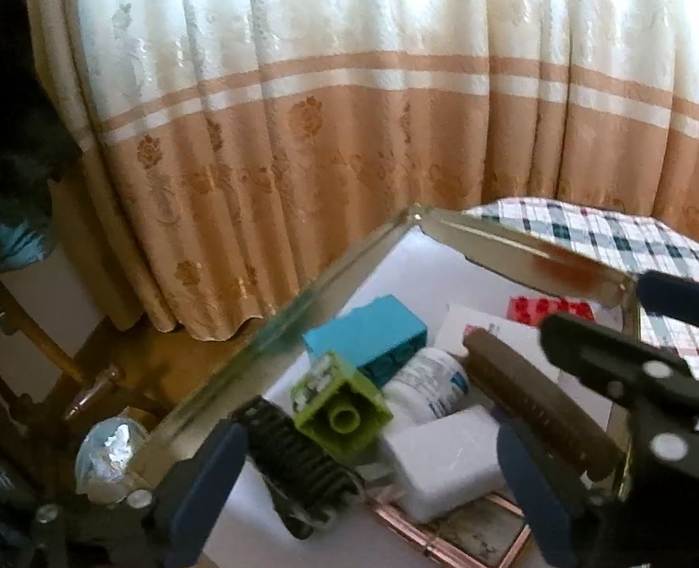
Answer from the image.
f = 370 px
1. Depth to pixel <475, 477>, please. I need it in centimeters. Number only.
12.5
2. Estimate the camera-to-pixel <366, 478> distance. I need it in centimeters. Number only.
13.6
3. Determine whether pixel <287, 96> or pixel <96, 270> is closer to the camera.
pixel <287, 96>
